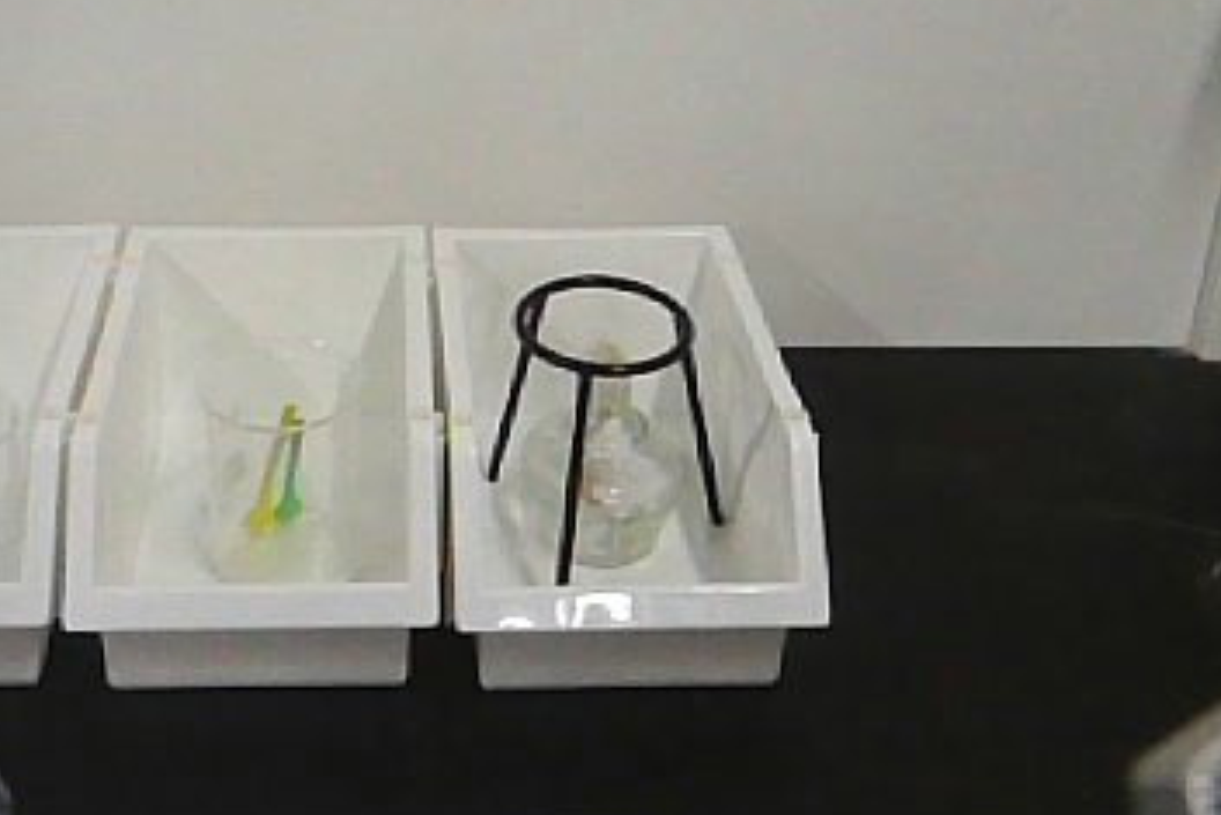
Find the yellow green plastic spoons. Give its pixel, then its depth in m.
(279, 501), 0.822 m
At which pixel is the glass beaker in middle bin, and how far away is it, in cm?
(248, 407), 90.5 cm
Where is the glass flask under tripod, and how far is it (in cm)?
(598, 487), 81.4 cm
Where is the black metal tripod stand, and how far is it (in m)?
(528, 313), 0.885 m
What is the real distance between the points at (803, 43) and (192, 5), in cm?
32.5
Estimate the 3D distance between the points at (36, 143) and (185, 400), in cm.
16.1
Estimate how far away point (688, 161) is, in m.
0.939
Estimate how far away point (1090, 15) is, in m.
0.916
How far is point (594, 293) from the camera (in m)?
0.888
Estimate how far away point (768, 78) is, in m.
0.917
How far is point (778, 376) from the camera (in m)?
0.763
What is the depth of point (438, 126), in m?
0.930
